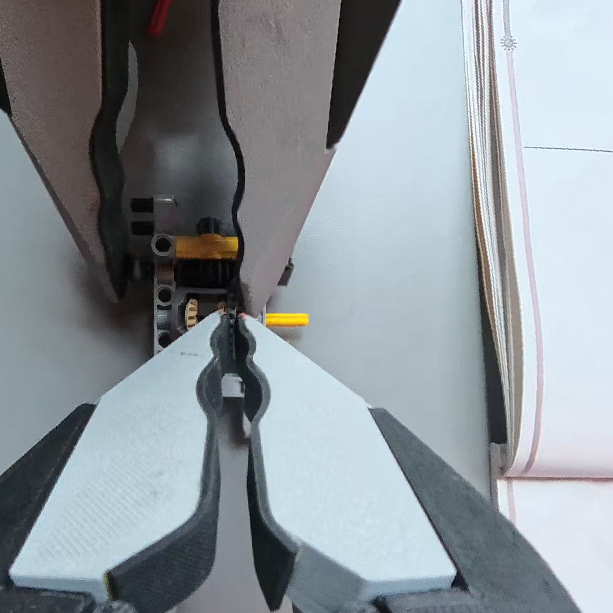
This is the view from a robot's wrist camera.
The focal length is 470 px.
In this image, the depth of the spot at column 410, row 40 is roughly 20 cm.
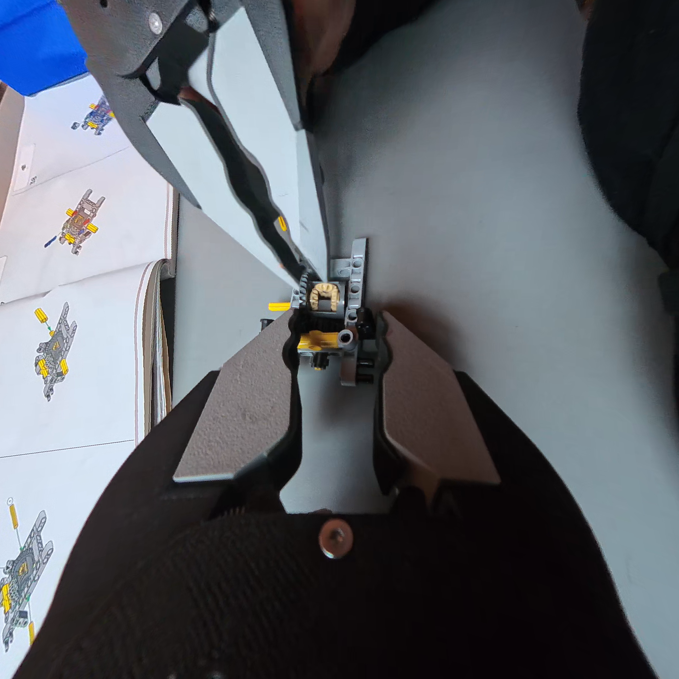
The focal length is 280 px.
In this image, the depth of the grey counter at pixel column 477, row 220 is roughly 16 cm.
